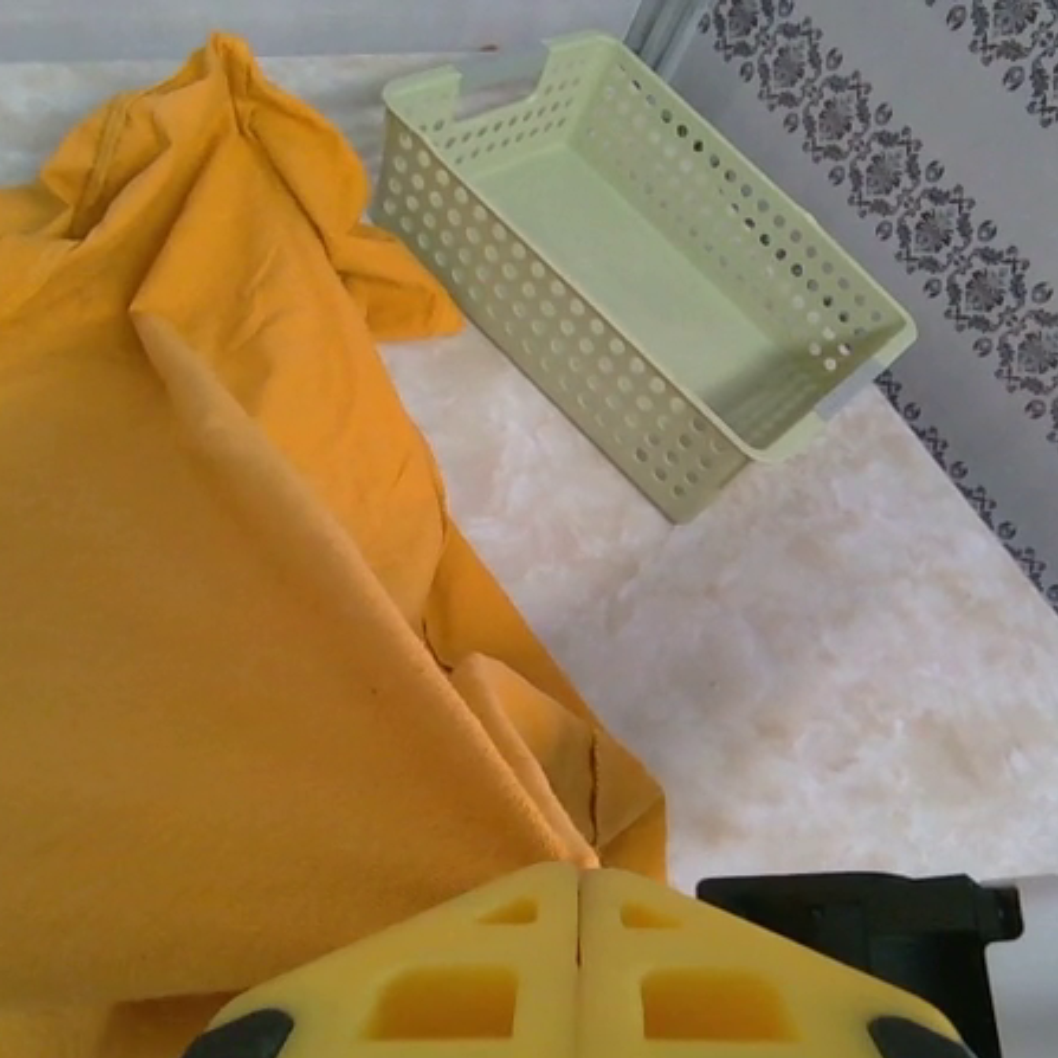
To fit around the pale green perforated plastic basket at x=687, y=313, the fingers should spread 29.6 cm.
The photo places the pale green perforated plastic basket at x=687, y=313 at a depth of 63.5 cm.
